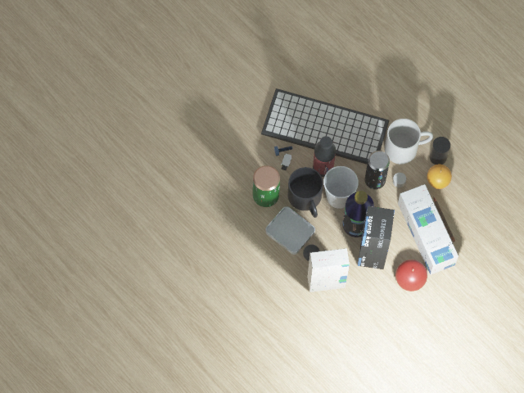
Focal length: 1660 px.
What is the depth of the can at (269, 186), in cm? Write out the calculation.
Physical size ≈ 6.4 cm
Endpoints: (253, 186), (279, 186)
Apparent size = 279 − 253 = 26 px
Distance from the camera = focal length × physical size / apparent size = 1660 × 6.4 / 26 = 408.6 cm
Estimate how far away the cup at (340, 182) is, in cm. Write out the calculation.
Physical size ≈ 9.7 cm
Endpoints: (327, 201), (350, 169)
Apparent size = √((350 − 327)² + (201 − 169)²) = 39 px
Distance from the camera = focal length × physical size / apparent size = 1660 × 9.7 / 39 = 412.9 cm
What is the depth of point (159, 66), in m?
4.27
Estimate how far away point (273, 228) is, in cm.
411.0
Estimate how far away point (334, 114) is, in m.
4.21
